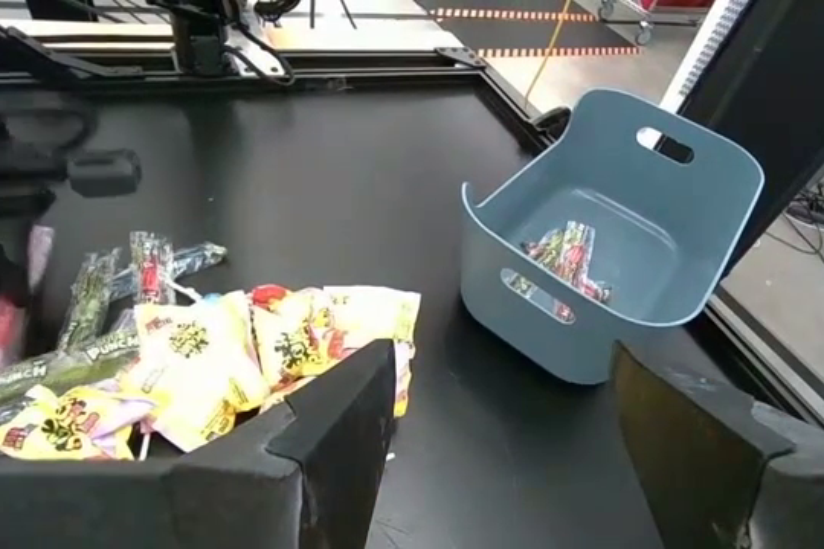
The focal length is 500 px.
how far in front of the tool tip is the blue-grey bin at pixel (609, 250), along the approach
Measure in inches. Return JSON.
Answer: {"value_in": 15.8}
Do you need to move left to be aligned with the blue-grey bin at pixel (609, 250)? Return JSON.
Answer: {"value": false}
